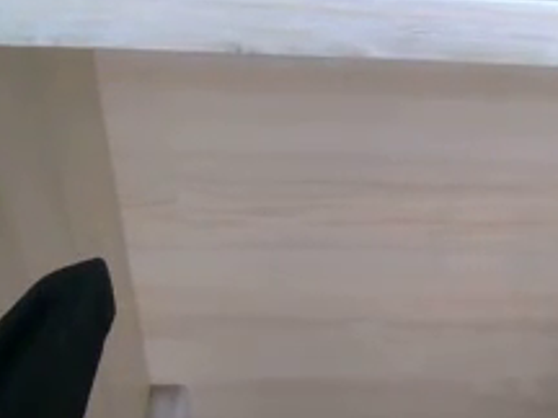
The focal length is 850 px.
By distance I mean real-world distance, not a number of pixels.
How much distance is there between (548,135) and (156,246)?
1.356ft

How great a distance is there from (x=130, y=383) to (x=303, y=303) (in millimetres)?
210

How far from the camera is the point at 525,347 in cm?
101.6

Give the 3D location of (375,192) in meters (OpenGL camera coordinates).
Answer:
(0.099, 0.015, -0.868)

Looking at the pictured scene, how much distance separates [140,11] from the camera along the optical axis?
19.2 cm

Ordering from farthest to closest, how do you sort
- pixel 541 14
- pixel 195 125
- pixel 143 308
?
pixel 143 308
pixel 195 125
pixel 541 14

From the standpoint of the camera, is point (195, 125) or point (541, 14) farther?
point (195, 125)

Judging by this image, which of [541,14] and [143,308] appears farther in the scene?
[143,308]

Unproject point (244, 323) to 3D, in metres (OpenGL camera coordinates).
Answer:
(-0.039, -0.135, -0.985)

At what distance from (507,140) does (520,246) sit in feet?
0.473

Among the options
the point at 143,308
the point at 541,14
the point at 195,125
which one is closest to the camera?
the point at 541,14

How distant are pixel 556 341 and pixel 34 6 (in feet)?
3.060

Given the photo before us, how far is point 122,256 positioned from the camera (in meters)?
0.881

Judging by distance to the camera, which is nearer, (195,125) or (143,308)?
(195,125)

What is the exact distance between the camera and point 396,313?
3.212 feet

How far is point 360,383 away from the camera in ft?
3.468

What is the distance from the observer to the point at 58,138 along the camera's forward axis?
0.661m

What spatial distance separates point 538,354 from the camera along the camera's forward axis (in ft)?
3.368

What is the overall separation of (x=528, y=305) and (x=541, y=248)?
0.294 feet

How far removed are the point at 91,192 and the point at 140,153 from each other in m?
0.083

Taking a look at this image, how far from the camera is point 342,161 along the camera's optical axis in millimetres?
842

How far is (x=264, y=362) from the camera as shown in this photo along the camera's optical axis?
103.0 cm

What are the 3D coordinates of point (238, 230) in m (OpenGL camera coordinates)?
(-0.040, -0.026, -0.895)
